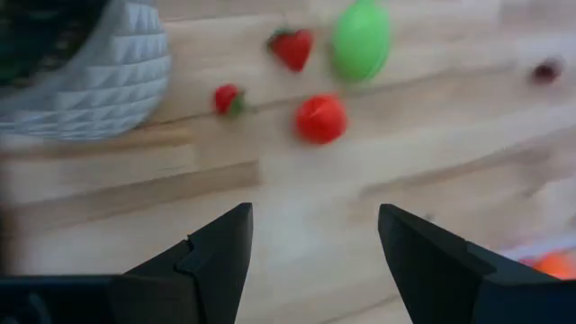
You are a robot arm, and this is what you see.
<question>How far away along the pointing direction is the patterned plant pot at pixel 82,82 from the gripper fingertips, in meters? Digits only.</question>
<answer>0.042</answer>
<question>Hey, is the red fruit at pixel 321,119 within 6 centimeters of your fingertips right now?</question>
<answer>No</answer>
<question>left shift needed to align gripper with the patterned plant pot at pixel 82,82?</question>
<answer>Yes</answer>
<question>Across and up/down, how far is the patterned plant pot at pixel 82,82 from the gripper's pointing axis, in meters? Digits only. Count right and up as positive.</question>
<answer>[-0.107, 0.046]</answer>
